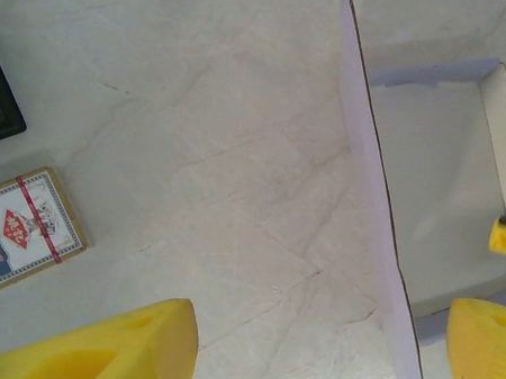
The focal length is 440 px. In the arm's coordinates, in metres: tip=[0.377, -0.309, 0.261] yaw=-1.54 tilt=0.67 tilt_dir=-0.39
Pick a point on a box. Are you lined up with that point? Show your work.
Box: pixel (8, 218)
Where the gripper would land, going straight down: (218, 251)
Error right in the image ≈ -0.128 m
Error up in the image ≈ 0.024 m
Image right, in the arm's axes = (cos(yaw), sin(yaw)) = (cos(-1.54), sin(-1.54)) = (0.031, -1.000)
Image up, in the arm's axes = (-sin(yaw), cos(yaw)) = (1.000, 0.031)
Move = error right × image right + error up × image up = -0.128 × (0.031, -1.000) + 0.024 × (1.000, 0.031) = (0.020, 0.129) m
Goal = tip + move = (0.377, -0.309) + (0.020, 0.129) = (0.397, -0.180) m
Length of the move = √(0.020² + 0.129²) = 0.131 m
Lined up (within 0.02 m)? 0.131 ≥ 0.02, so no
